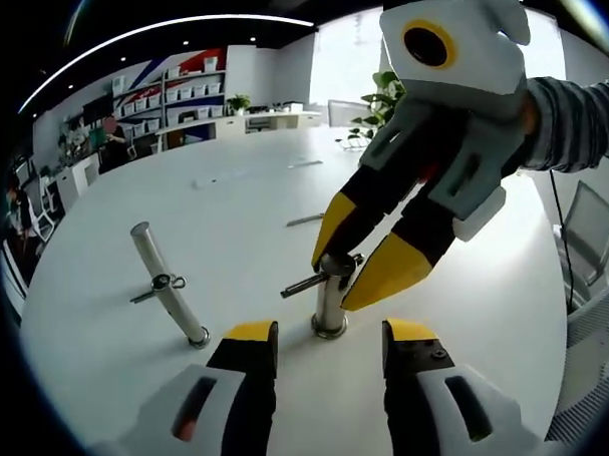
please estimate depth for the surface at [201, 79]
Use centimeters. 358.9 cm
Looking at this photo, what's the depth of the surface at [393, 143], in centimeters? 10.8 cm
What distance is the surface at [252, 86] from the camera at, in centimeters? 428.5 cm
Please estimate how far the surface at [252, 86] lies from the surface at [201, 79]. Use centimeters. 131.6 cm
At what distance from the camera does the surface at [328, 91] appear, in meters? 3.309 m
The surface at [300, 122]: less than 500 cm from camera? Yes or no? yes
